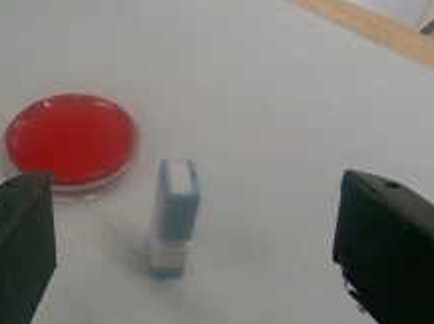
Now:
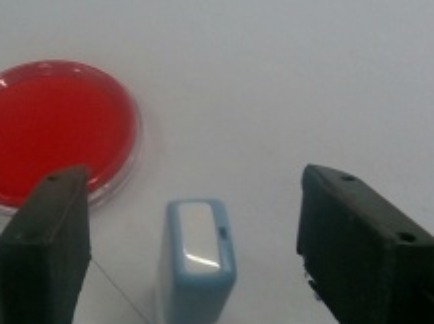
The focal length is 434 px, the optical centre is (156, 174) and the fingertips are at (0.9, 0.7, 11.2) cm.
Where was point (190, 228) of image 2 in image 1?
[174, 174]
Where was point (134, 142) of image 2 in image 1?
[134, 148]
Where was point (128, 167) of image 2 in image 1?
[129, 165]
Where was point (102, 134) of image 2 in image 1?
[111, 142]
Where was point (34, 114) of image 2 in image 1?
[63, 128]
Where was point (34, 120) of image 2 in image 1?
[63, 132]
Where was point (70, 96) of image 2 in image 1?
[87, 118]
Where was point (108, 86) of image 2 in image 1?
[114, 112]
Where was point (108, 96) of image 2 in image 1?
[114, 119]
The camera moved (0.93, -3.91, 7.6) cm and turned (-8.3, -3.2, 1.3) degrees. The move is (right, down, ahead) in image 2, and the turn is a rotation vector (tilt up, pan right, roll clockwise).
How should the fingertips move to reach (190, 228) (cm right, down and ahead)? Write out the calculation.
Match in image 1: (174, 174)
Lens distortion: small
Corrected for the turn = (174, 174) rotated by (8.3, 3.2, -1.3) degrees = (198, 110)
Parallax in y = 110 - 228 = -118 px
Pixels from centre = 110 - 174 = -64 px
Depth = (focal length * move down - pixels from centre * move ahead) / parallax = (434 * (-3.91) - (-64) * 7.6) / (-118) = (-1696.94 - (-486.4)) / (-118) = -1210.54 / (-118) = 10.3 cm
Right of the camera = (x - centre x) * depth / focal length = (190 - 156) * 10.3 / 434 = 0.8 cm
Down from the camera = (y - centre y) * depth / focal length = (228 - 174) * 10.3 / 434 = 1.3 cm
Offset = (right, down, depth) - fingertips = (0.8, 1.3, 10.3) - (0.9, 0.7, 11.2) = (-0.1, 0.6, -0.9) cm
Is that point where the fingertips would close? yes
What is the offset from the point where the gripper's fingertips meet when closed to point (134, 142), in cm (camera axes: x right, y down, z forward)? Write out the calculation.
Match in image 1: (134, 148)
Lens distortion: small
Corrected for the turn = (134, 148) rotated by (8.3, 3.2, -1.3) degrees = (157, 84)
Parallax in y = 84 - 142 = -58 px
Pixels from centre = 84 - 174 = -90 px
Depth = (focal length * move down - pixels from centre * move ahead) / parallax = (434 * (-3.91) - (-90) * 7.6) / (-58) = (-1696.94 - (-684)) / (-58) = -1012.94 / (-58) = 17.5 cm
Right of the camera = (x - centre x) * depth / focal length = (134 - 156) * 17.5 / 434 = -0.9 cm
Down from the camera = (y - centre y) * depth / focal length = (142 - 174) * 17.5 / 434 = -1.3 cm
Offset = (right, down, depth) - fingertips = (-0.9, -1.3, 17.5) - (0.9, 0.7, 11.2) = (-1.8, -2.0, 6.3) cm
Is that point where the fingertips would close? no
